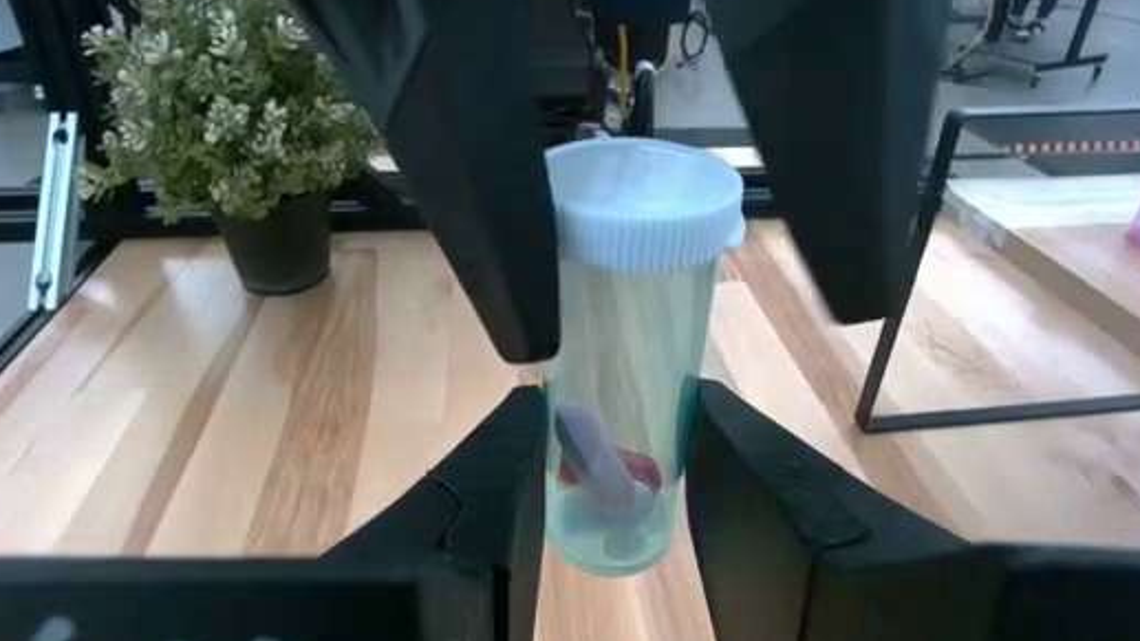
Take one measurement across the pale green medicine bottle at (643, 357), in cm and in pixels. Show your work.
Actual size ~ 6.2 cm
Edge pixels: (642, 572), (646, 140)
Size in the image = sqrt((646 - 642)**2 + (572 - 140)**2) = 432 px
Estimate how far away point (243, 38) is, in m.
0.406
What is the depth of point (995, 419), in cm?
40.7
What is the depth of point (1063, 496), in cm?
35.7
